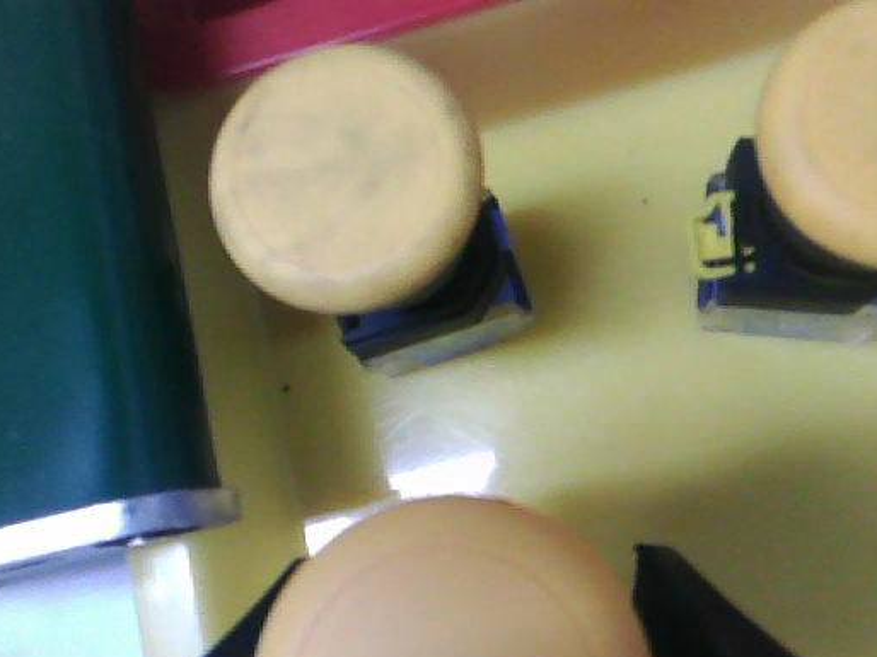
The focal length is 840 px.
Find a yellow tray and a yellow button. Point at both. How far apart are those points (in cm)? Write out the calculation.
Yellow tray: at (840, 482), depth ≈ 17.6 cm
Yellow button: at (347, 186), depth ≈ 11.4 cm
Offset in the image plane ≈ 10.4 cm
Depth offset = 17.6 - 11.4 = 6.2 cm
Straight-line distance = √(offset in the image plane² + depth offset²) = √(10.4² + 6.2²) = 12.1 cm
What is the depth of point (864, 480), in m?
0.175
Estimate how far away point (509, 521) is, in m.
0.086
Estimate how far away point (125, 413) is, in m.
0.123
